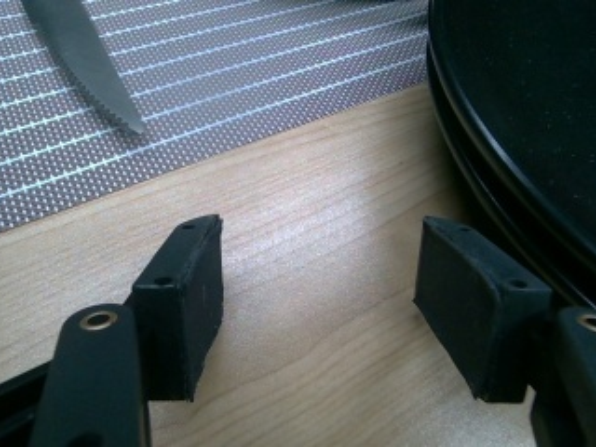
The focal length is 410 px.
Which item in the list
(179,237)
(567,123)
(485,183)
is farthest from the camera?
(567,123)

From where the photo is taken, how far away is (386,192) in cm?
13.3

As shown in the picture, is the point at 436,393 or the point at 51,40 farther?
the point at 51,40

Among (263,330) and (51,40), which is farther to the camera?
(51,40)

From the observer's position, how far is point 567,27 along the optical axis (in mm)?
160

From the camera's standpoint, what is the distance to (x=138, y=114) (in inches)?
5.40

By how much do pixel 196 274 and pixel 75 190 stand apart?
6.8 cm

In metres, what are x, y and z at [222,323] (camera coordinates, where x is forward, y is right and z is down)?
(0.104, -0.020, 0.026)

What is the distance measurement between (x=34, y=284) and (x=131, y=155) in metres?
0.048

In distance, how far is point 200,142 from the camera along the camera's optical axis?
0.134 meters

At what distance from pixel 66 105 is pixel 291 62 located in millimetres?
85

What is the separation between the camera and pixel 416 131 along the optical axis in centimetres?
15.0

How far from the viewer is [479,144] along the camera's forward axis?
97 mm

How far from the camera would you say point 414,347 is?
0.354 feet

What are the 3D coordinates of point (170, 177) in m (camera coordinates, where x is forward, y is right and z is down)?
(0.125, -0.040, -0.014)

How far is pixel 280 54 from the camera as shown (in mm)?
163

